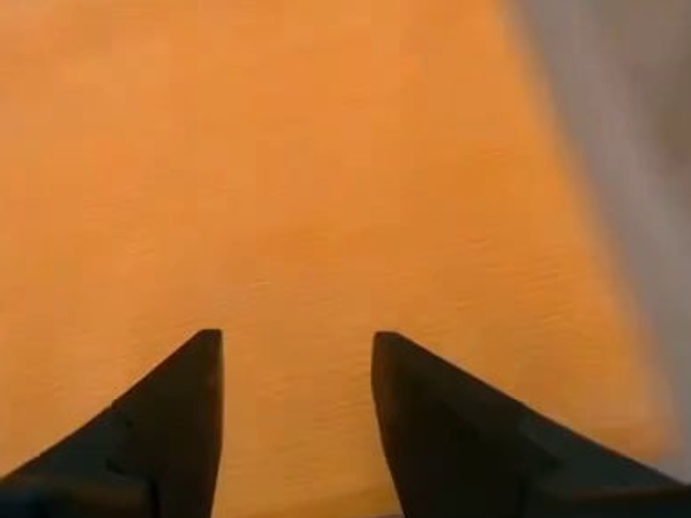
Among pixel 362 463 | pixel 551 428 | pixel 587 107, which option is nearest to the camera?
pixel 551 428

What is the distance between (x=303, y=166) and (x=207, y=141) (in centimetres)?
2.8

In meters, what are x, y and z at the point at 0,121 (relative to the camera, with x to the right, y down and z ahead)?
(-0.104, -0.042, 0.162)

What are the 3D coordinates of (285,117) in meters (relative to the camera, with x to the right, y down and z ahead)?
(-0.017, -0.039, 0.160)

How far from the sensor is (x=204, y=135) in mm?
159

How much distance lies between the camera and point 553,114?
0.516 feet

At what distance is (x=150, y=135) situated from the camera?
0.522 feet

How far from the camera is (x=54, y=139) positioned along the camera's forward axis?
160 mm

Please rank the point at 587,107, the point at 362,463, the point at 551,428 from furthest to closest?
the point at 587,107 → the point at 362,463 → the point at 551,428

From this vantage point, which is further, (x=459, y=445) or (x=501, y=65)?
(x=501, y=65)

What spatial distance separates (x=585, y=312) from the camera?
143 mm

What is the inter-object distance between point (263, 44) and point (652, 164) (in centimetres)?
10.6

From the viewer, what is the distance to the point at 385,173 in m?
0.154

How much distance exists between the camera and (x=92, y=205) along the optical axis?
154 millimetres

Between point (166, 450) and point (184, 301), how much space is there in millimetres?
89

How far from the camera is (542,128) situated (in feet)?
0.513

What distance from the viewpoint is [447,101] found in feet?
0.523

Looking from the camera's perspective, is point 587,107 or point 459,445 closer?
point 459,445

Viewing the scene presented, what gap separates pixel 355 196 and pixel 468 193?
28 mm

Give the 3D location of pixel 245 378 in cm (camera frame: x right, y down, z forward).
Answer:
(-2.4, 2.9, 13.9)

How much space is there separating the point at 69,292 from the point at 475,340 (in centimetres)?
10.4

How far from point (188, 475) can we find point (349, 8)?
0.143 meters

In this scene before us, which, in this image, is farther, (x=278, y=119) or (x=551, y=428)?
(x=278, y=119)
